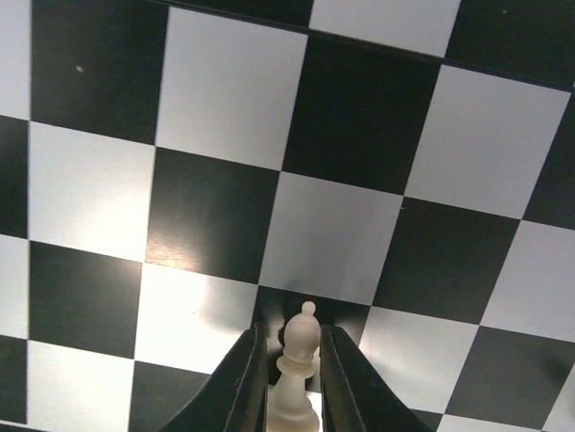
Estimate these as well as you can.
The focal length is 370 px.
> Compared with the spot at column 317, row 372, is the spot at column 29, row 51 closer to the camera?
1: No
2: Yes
2
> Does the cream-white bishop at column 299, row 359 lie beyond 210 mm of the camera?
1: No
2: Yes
1
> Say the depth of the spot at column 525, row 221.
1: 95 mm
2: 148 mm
1
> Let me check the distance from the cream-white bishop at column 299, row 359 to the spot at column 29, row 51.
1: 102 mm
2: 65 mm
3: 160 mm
1
